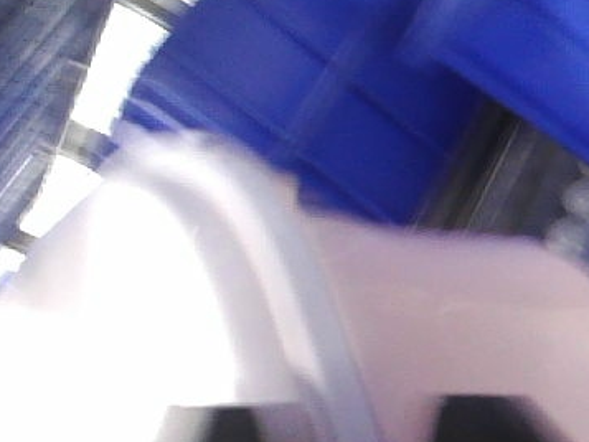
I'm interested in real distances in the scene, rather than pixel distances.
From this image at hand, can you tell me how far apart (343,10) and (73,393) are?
2.141ft

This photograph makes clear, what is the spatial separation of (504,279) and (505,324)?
0.014 metres

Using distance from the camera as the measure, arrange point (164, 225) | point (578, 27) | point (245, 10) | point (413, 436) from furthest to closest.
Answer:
point (245, 10)
point (578, 27)
point (164, 225)
point (413, 436)

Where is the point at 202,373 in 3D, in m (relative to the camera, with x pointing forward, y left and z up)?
(0.138, 0.015, -0.026)

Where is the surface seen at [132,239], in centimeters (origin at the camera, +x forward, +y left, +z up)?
(16.7, 3.3, -0.4)

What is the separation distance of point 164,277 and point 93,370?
0.043 meters

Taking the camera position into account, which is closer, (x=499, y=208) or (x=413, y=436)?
(x=413, y=436)

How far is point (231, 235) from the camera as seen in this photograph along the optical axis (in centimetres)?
14.0

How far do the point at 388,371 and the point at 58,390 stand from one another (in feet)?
0.325

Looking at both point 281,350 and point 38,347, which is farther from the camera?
point 38,347

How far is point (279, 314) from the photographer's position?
0.128 meters

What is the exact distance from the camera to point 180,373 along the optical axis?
0.490 ft

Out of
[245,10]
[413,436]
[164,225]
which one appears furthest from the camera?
[245,10]

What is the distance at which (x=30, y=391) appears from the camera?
0.200 meters

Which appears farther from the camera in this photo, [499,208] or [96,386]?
[499,208]

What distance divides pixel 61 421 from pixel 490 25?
0.349 meters

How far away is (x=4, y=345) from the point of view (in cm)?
20.8

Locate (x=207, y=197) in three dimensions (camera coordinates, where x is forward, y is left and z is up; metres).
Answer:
(0.149, 0.016, 0.004)

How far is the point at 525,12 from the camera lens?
1.436 ft

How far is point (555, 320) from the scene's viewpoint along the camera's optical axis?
0.548 ft

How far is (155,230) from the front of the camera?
159 mm

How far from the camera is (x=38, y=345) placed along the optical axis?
0.198 meters

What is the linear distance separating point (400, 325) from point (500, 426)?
40mm
